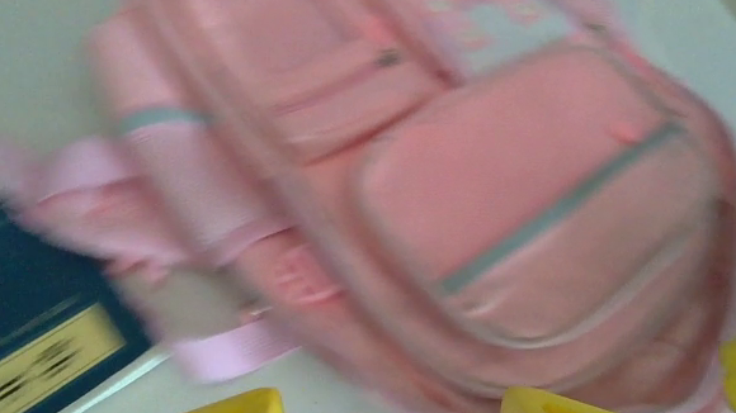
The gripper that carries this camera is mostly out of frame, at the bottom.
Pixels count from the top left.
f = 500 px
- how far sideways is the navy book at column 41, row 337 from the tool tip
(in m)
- Left 0.171 m
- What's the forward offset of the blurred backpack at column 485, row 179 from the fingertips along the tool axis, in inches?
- 8.2 in
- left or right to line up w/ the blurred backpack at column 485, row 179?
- Right
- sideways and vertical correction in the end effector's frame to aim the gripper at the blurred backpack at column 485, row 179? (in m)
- Right 0.055 m, down 0.034 m
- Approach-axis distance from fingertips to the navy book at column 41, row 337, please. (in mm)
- 122 mm
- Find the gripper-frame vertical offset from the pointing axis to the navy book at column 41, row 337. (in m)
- Down 0.084 m
